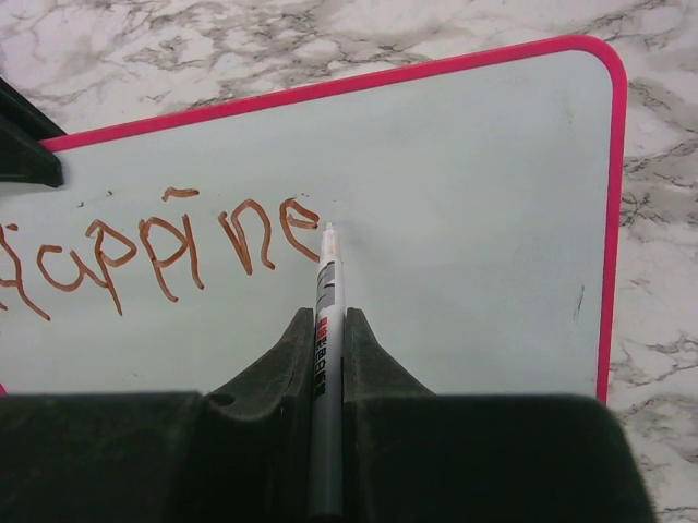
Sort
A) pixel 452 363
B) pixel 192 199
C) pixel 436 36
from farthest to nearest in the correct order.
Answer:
pixel 436 36 → pixel 452 363 → pixel 192 199

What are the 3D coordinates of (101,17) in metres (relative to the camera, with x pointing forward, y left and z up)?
(0.471, 0.278, 0.274)

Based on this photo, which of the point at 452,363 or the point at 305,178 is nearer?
the point at 305,178

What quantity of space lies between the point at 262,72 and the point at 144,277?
0.934ft

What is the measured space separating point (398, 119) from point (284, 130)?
0.051 meters

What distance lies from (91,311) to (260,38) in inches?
13.13

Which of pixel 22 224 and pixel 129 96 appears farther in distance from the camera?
pixel 129 96

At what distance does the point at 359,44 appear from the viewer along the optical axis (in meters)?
0.418

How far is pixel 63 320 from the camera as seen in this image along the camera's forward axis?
22.8cm

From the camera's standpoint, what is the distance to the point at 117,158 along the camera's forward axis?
19.7 centimetres

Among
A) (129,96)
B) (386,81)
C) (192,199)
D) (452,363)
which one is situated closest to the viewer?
(386,81)

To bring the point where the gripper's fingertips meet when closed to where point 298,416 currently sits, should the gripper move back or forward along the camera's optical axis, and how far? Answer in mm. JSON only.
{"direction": "back", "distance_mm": 83}

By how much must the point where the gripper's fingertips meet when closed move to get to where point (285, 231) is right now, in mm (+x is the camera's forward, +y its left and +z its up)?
(61, 27, 36)

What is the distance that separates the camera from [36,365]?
0.234 m

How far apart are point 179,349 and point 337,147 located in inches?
5.45

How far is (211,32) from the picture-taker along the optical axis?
44.6 cm

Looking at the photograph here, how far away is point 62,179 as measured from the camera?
0.656 ft

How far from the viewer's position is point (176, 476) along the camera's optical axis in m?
0.031

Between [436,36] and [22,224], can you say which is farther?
[436,36]

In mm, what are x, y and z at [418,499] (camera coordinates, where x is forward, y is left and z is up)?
(31, -5, -17)

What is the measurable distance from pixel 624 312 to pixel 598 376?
0.112m

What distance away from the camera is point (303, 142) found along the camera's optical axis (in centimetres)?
19.4

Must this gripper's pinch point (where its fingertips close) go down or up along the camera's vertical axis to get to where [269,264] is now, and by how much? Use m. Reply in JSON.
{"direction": "up", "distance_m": 0.020}

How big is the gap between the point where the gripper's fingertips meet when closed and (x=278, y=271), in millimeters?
78

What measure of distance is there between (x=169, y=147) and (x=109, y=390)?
0.469 ft

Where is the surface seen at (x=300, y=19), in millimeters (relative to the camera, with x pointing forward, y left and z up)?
(435, 53, 251)

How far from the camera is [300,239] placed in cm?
21.2
